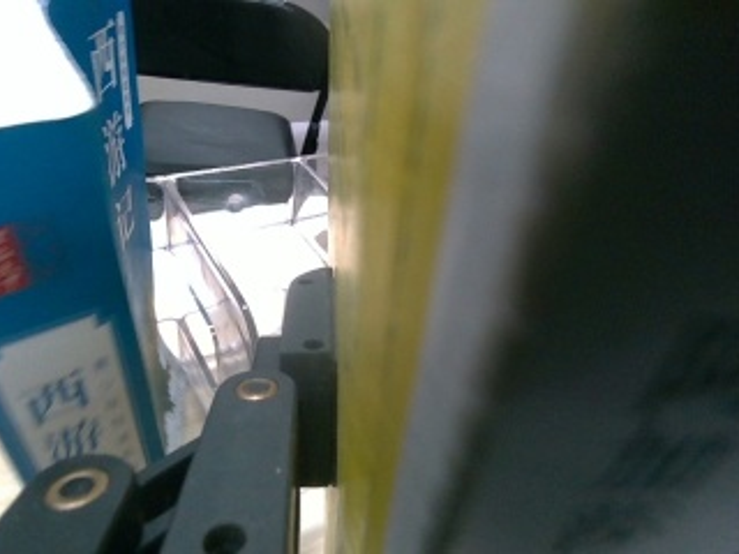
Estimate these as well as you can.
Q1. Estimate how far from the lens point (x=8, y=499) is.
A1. Approximately 24.4 centimetres.

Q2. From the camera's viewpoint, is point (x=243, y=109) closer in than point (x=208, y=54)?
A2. No.

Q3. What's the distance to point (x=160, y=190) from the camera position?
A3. Approximately 25.7 centimetres.

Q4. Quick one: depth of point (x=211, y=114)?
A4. Approximately 125.7 centimetres.

